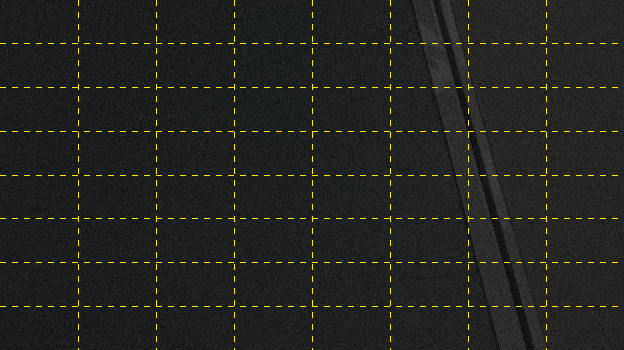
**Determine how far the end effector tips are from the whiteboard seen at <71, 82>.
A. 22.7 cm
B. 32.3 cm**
B.

